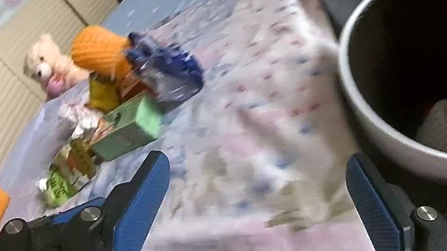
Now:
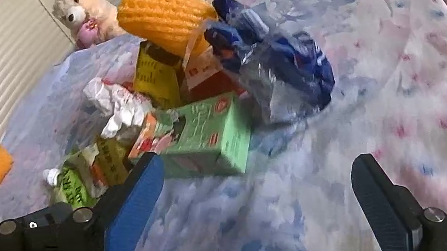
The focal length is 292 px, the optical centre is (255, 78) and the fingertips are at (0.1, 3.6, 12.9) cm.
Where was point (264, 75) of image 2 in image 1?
[153, 73]
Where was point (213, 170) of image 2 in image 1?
[140, 142]
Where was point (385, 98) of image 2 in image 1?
[234, 72]
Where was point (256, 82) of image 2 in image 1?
[151, 79]
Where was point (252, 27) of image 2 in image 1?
[148, 47]
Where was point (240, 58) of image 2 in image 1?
[140, 66]
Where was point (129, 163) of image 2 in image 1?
[91, 151]
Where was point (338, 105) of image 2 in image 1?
[209, 84]
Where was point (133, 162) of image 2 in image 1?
[93, 149]
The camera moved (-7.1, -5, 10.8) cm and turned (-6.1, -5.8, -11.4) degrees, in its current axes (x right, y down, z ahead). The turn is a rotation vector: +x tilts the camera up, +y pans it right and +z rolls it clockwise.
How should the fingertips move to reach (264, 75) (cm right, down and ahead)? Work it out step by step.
In image 1: (153, 73)
Lens distortion: too large to triangulate
Depth by eye ~ 16.8 cm
Right of the camera = (x - centre x) * depth / focal length = (264 - 255) * 16.8 / 292 = 0.5 cm
Down from the camera = (y - centre y) * depth / focal length = (75 - 78) * 16.8 / 292 = -0.2 cm
From the fingertips = (right, down, depth) - fingertips = (0.5, -0.2, 16.8) - (0.1, 3.6, 12.9) = (0.4, -3.8, 3.9) cm
If I closed now, would that point be between the fingertips? no
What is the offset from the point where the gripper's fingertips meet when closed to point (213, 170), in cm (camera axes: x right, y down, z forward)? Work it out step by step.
In image 1: (140, 142)
Lens distortion: significant, but it mostly cancels in the depth
With the camera's turn undone = (140, 142) rotated by (6.1, 5.8, 11.4) degrees = (167, 89)
Parallax in y = 89 - 170 = -81 px
Pixels from centre = 89 - 78 = 11 px
Depth = (focal length * move down - pixels from centre * move ahead) / parallax = (292 * (-5) - 11 * 10.8) / (-81) = (-1460 - 118.8) / (-81) = -1578.8 / (-81) = 19.5 cm
Right of the camera ~ -2.9 cm
Down from the camera ~ 6.4 cm
From the fingertips = (right, down, depth) - fingertips = (-2.9, 6.4, 19.5) - (0.1, 3.6, 12.9) = (-3.0, 2.8, 6.6) cm
If I closed now, would that point be between the fingertips? no
